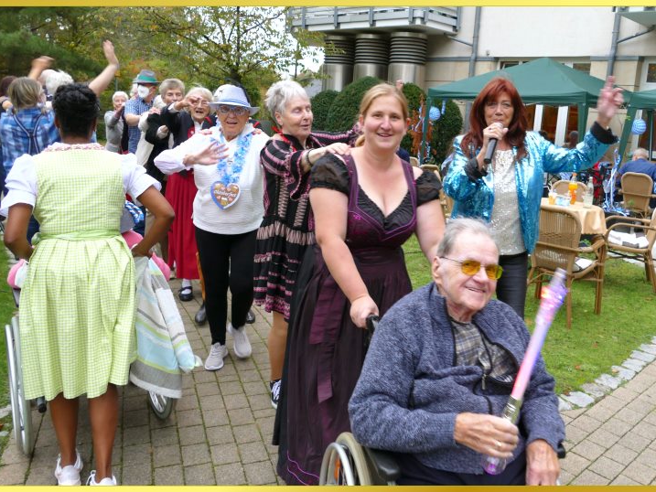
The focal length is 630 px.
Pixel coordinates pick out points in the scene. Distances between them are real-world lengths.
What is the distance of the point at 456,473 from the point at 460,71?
64.1ft

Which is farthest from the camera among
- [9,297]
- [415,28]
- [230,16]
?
[415,28]

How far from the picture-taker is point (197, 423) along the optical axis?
11.9 feet

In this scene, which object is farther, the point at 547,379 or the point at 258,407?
the point at 258,407

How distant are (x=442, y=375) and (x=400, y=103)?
115 centimetres

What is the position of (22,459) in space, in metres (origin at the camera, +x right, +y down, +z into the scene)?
(-1.57, 1.10, 3.20)

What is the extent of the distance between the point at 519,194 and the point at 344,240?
145 cm

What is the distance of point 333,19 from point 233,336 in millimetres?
17892

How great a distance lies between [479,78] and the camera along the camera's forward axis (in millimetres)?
12771

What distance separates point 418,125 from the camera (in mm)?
16316

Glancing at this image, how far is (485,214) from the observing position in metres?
3.61

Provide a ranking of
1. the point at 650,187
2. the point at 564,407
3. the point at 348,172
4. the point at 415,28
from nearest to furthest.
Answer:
the point at 348,172
the point at 564,407
the point at 650,187
the point at 415,28

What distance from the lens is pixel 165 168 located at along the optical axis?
11.9 feet

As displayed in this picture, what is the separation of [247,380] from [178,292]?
6.93 feet

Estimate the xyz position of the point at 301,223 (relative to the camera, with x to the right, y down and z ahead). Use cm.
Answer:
(-15, -12, 345)

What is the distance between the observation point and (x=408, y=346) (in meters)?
2.06

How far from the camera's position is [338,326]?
8.88 ft

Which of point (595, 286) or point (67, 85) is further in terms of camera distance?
point (595, 286)

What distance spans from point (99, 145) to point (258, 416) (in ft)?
6.06

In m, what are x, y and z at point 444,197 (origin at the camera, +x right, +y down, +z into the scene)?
(1.81, -0.76, 9.80)

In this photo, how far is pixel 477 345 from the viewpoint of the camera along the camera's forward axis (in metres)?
2.16

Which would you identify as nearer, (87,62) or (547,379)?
(547,379)

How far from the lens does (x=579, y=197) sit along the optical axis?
799cm
